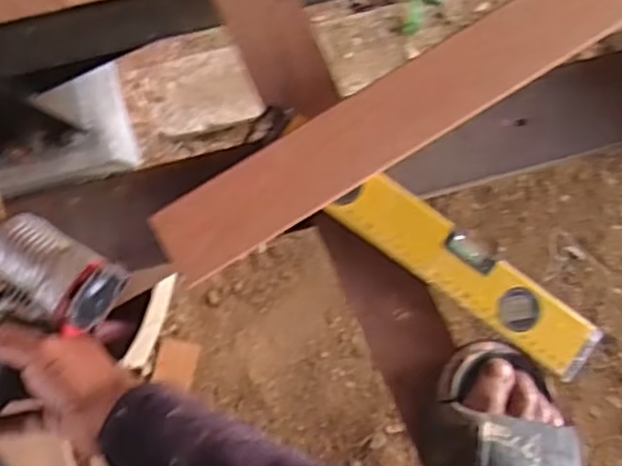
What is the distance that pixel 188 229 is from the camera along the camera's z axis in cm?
55.3

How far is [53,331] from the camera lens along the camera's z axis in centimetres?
52.5

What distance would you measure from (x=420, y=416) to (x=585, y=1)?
37.0 cm

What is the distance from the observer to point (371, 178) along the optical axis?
0.578 m

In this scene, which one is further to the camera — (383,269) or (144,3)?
(144,3)

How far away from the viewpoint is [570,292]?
1.571m

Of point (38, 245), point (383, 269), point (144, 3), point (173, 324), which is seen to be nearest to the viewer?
point (38, 245)

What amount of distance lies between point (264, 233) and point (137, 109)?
3.202 feet

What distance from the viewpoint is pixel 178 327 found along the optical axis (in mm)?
1474

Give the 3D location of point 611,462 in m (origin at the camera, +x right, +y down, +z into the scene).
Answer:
(0.644, 0.493, 1.518)

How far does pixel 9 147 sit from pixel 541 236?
1046 mm

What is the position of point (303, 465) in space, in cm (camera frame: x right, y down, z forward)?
(-0.4, 12.3, 37.7)

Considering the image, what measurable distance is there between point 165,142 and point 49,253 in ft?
3.103

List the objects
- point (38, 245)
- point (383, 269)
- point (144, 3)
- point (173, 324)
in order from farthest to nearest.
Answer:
point (173, 324), point (144, 3), point (383, 269), point (38, 245)

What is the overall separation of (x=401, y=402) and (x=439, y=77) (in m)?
0.275

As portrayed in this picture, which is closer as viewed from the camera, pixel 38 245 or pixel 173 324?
pixel 38 245

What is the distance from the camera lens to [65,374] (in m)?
0.499

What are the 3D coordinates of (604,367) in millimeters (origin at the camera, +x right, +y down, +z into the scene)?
(639, 293, 1540)

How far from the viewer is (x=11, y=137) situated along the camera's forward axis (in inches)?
47.65

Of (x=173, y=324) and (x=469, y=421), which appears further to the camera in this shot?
(x=173, y=324)

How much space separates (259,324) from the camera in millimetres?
1488

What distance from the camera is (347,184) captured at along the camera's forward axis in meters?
0.576

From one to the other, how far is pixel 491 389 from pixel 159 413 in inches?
10.63
